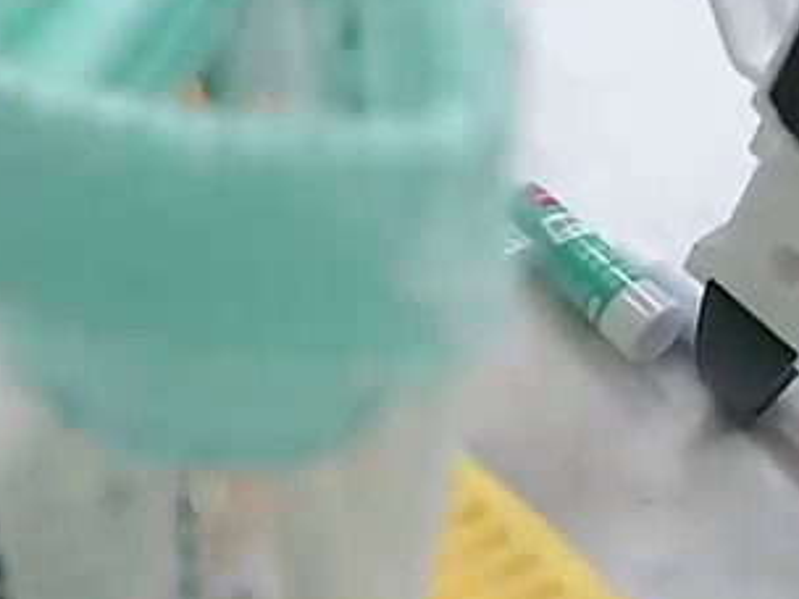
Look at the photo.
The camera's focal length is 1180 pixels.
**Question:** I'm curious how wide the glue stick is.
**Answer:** Around 20 millimetres, I'd say.

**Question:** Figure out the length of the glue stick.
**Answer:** Somewhere around 59 millimetres.

